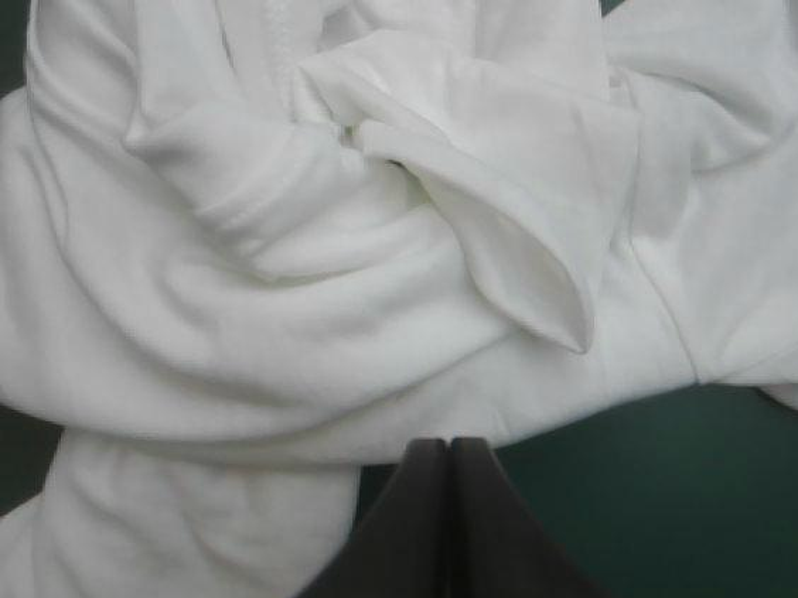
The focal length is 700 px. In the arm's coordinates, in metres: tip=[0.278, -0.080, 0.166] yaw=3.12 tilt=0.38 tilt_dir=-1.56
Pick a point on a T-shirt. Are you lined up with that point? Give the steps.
T-shirt: pixel (354, 283)
Going straight down, the gripper lands at: (456, 422)
Gap right in the image ≈ -0.023 m
Gap up in the image ≈ 0.039 m
Image right, in the arm's axes = (cos(yaw), sin(yaw)) = (cos(3.12), sin(3.12)) = (-1.000, 0.022)
Image up, in the arm's axes = (-sin(yaw), cos(yaw)) = (-0.022, -1.000)
Move = gap right × image right + gap up × image up = -0.023 × (-1.000, 0.022) + 0.039 × (-0.022, -1.000) = (0.022, -0.040) m
Target = tip + move = (0.278, -0.080) + (0.022, -0.040) = (0.300, -0.120) m
Distance to move = √(0.022² + (-0.040)²) = 0.046 m
Lined up (within 0.02 m)? 0.046 ≥ 0.02, so no
